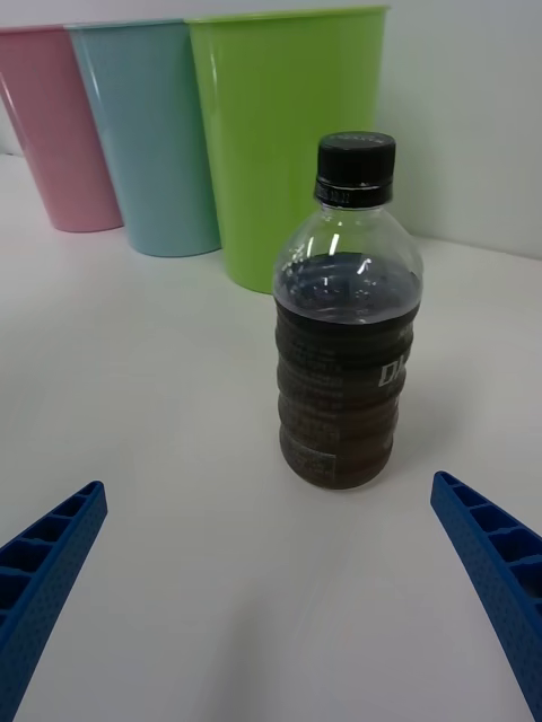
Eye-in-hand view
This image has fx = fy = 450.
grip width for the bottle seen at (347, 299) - 6.3 cm
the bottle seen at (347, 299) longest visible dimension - 18.3 cm
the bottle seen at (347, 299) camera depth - 18.6 cm
